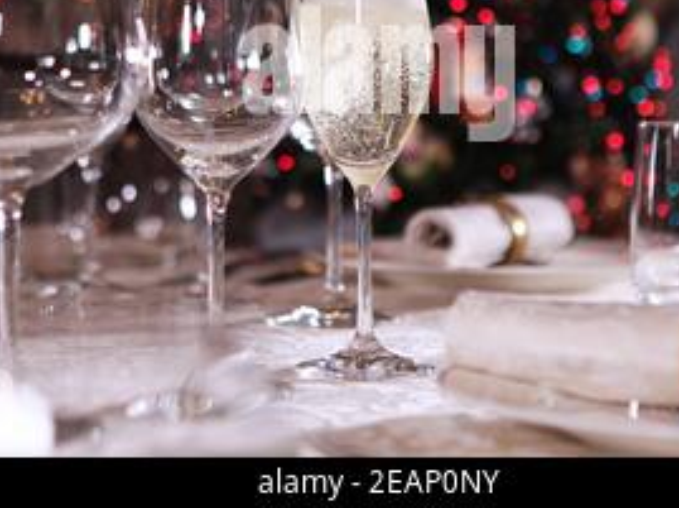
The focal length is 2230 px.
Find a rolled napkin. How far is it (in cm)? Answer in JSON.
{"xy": [493, 231], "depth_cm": 159.3}
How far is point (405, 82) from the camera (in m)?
1.34
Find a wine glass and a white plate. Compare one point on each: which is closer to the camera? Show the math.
Wine glass: pixel (11, 39), depth ≈ 116.7 cm
White plate: pixel (513, 276), depth ≈ 153.6 cm
Compare the depths: 116.7 < 153.6
Closer: wine glass
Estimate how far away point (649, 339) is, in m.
1.14
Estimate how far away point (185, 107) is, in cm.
127.1
